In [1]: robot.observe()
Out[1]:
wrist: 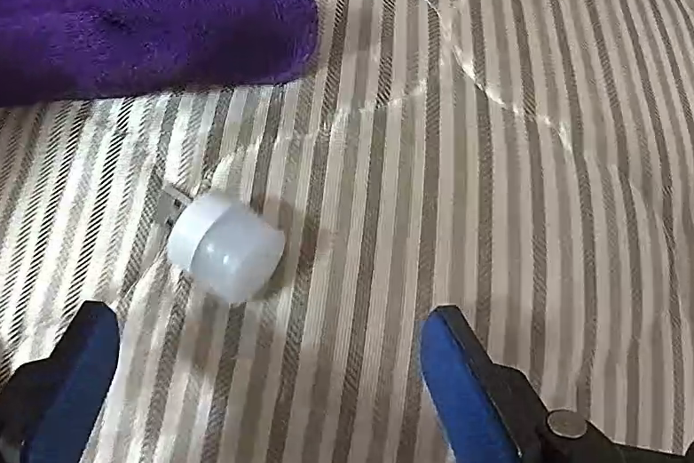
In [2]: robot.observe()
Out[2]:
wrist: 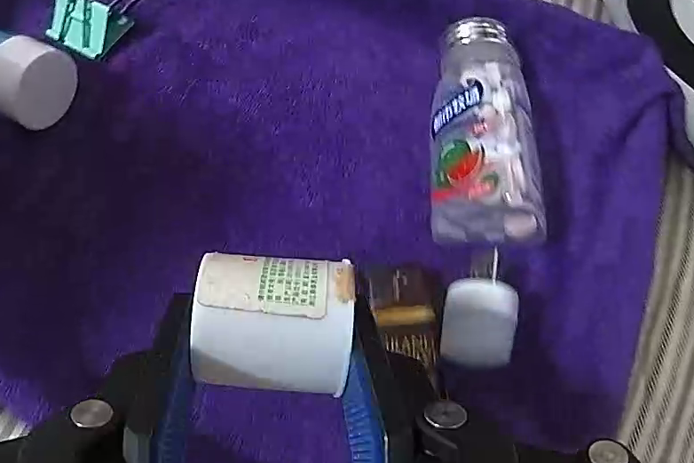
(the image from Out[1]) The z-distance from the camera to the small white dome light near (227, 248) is 12.7cm.
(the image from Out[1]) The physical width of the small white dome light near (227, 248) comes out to 2.7cm.
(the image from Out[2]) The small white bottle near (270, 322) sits 9.9cm from the camera.
